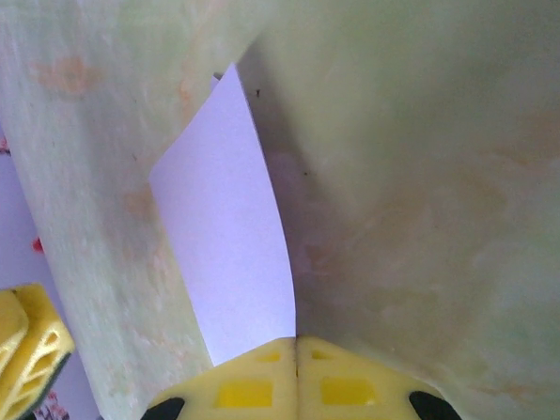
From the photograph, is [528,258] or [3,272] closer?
[528,258]

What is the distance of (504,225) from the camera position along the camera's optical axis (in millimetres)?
65

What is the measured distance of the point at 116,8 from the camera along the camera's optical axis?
16.1 centimetres

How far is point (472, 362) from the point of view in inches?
3.02

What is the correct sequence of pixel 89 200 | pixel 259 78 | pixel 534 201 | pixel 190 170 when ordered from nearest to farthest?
pixel 534 201 < pixel 259 78 < pixel 190 170 < pixel 89 200

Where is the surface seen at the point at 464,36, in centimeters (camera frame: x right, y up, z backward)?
(3.2, 3.0, -6.2)

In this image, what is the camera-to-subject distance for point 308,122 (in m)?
0.094

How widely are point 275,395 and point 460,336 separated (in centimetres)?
4.2

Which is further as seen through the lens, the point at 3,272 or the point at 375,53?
the point at 3,272

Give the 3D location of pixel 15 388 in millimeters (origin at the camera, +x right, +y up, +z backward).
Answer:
(-96, -65, -134)

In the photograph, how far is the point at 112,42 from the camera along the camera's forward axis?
0.174 meters

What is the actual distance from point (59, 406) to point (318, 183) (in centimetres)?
71.9

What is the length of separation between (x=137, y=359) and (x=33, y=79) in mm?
253

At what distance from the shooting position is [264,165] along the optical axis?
0.110 meters

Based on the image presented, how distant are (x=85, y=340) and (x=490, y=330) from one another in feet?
1.733

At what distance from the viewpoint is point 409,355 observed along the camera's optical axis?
89 mm

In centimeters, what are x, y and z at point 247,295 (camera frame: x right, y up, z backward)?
(-1.2, -3.2, -13.7)

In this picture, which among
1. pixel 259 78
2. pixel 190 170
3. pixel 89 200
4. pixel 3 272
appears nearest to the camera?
pixel 259 78

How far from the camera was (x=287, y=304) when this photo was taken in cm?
12.0

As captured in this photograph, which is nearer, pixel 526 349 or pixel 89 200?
pixel 526 349

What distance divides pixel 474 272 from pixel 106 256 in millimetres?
276

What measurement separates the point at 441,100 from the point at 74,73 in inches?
9.22

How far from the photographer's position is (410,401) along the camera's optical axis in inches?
2.36
